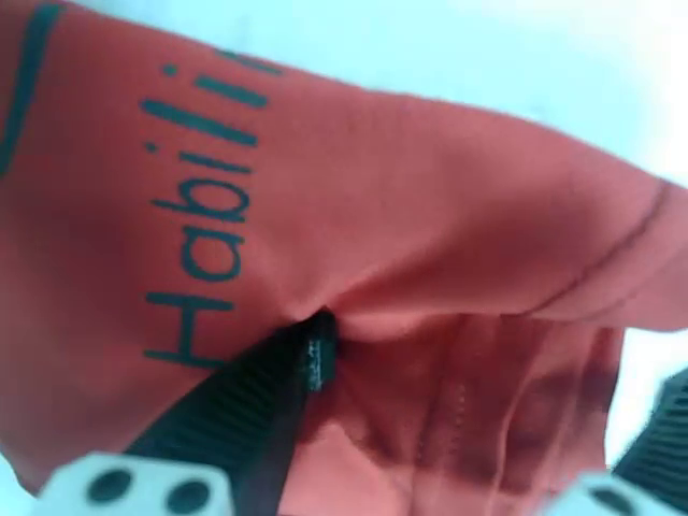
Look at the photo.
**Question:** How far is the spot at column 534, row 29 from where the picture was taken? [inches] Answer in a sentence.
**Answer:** Relative to the camera, the spot at column 534, row 29 sits at a depth of 3.3 in.

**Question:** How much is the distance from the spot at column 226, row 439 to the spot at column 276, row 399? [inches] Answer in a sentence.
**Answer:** A string stretched from the spot at column 226, row 439 to the spot at column 276, row 399 would measure 0.5 in.

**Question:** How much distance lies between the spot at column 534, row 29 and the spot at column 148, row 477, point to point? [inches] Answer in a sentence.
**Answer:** From the spot at column 534, row 29 to the spot at column 148, row 477 it is 3.8 in.

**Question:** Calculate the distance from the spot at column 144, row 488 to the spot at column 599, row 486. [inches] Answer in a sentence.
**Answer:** The vector from the spot at column 144, row 488 to the spot at column 599, row 486 has a length of 2.7 in.

